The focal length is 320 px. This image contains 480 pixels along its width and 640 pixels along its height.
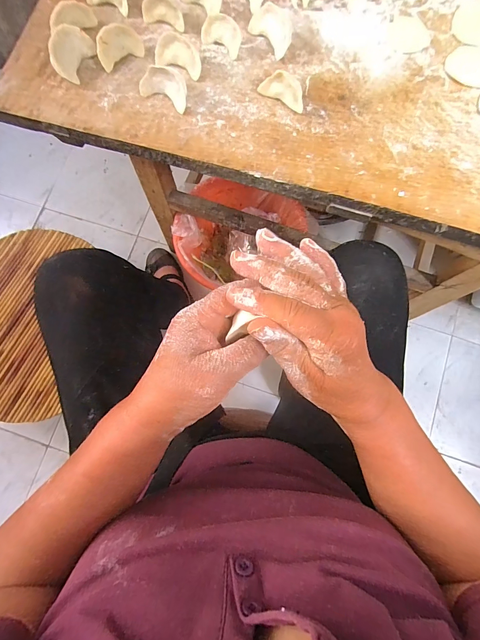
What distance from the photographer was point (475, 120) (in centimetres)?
38.3

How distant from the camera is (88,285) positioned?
1.298 feet

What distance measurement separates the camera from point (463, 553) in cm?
24.2

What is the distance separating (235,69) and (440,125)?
260 millimetres

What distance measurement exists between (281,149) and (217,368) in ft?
0.968

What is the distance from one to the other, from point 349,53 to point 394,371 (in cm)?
40.7

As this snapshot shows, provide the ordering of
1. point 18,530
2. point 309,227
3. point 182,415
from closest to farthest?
point 182,415
point 18,530
point 309,227

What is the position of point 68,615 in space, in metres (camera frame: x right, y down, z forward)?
(-0.106, 0.183, 0.198)

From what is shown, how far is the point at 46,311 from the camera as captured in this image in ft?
1.252

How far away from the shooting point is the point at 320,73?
1.315 feet

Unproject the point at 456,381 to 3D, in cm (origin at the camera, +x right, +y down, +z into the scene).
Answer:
(54.5, 15.5, 80.5)

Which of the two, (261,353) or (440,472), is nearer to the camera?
(261,353)

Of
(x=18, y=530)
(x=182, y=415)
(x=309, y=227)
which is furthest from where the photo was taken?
(x=309, y=227)

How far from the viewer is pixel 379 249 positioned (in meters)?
0.396

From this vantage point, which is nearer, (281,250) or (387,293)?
(281,250)

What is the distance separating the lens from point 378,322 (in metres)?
0.390

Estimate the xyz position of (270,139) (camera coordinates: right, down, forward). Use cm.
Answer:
(3.7, -21.7, 38.4)

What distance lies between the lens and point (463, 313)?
835 millimetres

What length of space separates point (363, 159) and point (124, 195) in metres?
0.708

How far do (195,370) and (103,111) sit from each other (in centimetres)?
36.4

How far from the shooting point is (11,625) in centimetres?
18.4

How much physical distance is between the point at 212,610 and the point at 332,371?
16.7cm

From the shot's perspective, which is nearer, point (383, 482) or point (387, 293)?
point (383, 482)
